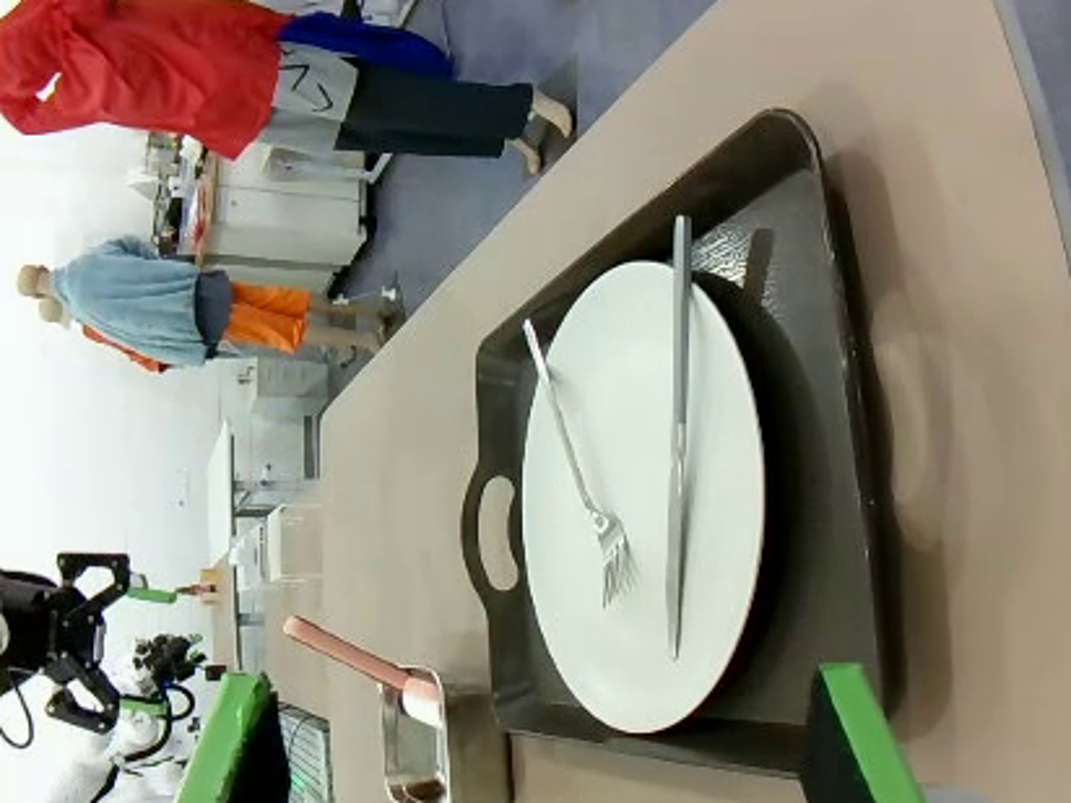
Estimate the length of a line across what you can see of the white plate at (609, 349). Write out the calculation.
Actual size ~ 25.5 cm
Opposite edges: (642, 263), (642, 731)
Size in the image = 731 - 263 = 468 px
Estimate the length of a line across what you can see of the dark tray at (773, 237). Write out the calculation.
Actual size ~ 29.0 cm
Opposite edges: (639, 212), (694, 763)
Size in the image = sqrt((694 - 639)**2 + (763 - 212)**2) = 554 px
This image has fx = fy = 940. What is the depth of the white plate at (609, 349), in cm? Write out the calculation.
Distance = focal length * actual size / size in the image = 940 * 25.5 / 468 = 51.2 cm
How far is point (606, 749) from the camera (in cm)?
52.5
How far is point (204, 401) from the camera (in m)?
4.859
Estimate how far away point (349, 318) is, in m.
3.656
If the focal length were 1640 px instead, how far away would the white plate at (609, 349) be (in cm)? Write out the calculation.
Distance = focal length * actual size / size in the image = 1640 * 25.5 / 468 = 89.4 cm
